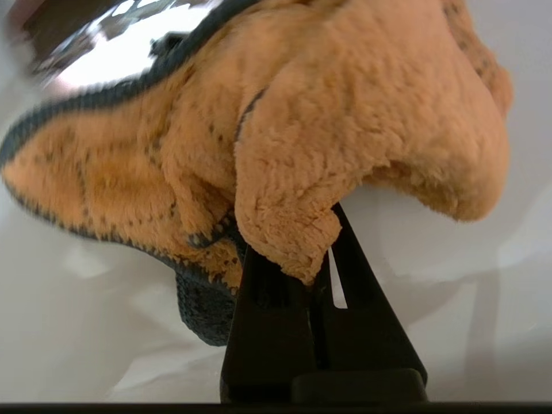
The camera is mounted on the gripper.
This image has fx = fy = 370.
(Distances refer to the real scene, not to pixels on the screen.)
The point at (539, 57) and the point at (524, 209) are 5.0 cm apart.
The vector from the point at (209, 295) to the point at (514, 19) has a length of 12.9 cm.
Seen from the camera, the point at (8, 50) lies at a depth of 11.7 cm.
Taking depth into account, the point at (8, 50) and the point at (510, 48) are 15.9 cm apart.
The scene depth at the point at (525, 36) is 11.7 cm.
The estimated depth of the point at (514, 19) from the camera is 11.6 cm.
